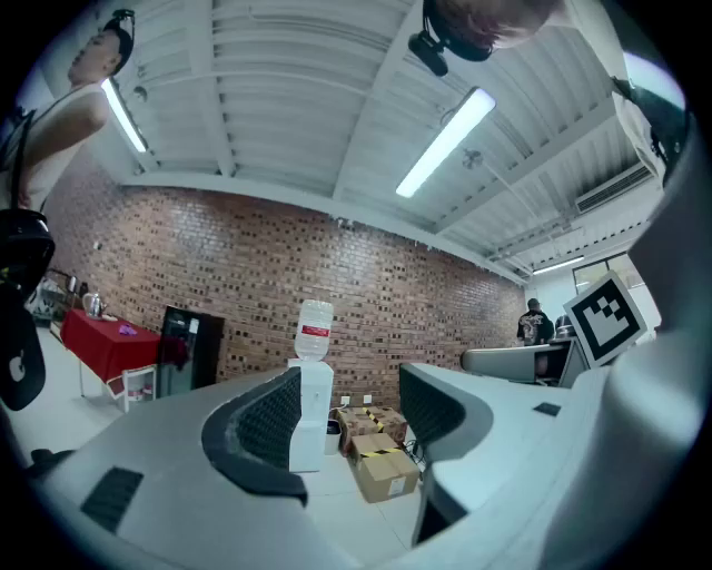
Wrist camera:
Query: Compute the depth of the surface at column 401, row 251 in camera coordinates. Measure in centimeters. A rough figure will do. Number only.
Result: 225
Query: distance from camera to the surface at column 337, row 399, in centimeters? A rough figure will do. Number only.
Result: 156
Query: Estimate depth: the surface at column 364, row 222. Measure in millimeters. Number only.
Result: 2155
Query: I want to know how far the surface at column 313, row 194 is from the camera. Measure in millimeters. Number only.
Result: 1999
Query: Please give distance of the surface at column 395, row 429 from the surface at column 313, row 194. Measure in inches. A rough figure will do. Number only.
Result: 110
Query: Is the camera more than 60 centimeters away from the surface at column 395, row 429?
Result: Yes
